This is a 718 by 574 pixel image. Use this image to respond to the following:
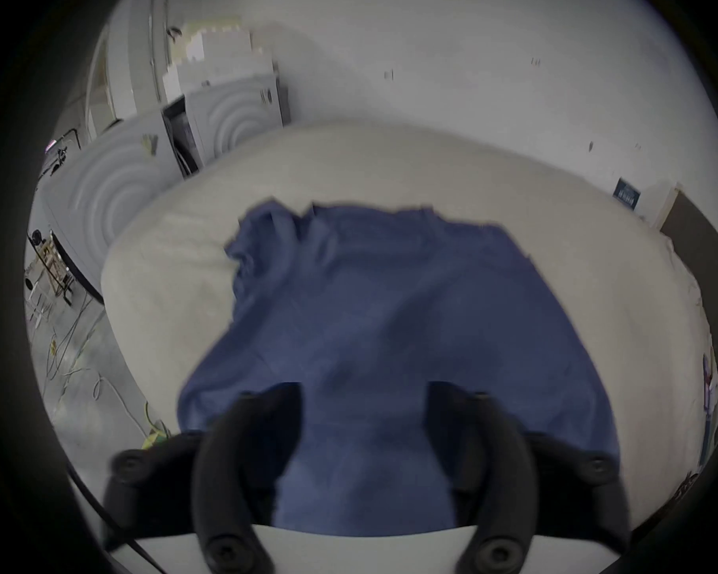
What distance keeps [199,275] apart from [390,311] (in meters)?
0.267

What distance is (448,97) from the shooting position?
0.698m

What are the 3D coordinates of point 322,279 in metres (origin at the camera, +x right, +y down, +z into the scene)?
(-0.039, -0.008, 0.237)

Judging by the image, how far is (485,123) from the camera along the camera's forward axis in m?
0.706

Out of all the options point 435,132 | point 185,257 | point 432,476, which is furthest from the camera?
point 435,132

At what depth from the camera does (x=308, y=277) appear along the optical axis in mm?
239

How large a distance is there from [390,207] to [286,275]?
198mm

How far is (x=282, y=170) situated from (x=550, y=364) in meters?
0.612

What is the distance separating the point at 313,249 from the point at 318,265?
2.5 centimetres

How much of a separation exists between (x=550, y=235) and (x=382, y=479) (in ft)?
1.407

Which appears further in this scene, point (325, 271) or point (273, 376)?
point (325, 271)

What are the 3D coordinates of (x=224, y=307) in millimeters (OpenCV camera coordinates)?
(-157, 24, 232)

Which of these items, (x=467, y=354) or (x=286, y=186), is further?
(x=286, y=186)

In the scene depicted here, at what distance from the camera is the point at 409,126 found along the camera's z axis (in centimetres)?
80.9

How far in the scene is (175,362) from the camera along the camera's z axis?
0.615 feet

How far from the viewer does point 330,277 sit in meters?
0.237

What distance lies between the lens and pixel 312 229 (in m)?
0.288

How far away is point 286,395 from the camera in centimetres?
9.6

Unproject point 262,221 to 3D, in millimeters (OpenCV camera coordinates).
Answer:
(-139, -94, 295)

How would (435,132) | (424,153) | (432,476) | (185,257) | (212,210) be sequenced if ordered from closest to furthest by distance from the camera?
(432,476) → (185,257) → (212,210) → (424,153) → (435,132)

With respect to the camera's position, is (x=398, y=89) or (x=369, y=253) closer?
(x=369, y=253)

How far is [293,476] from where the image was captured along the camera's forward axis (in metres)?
0.133

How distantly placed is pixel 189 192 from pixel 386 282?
62.1 centimetres
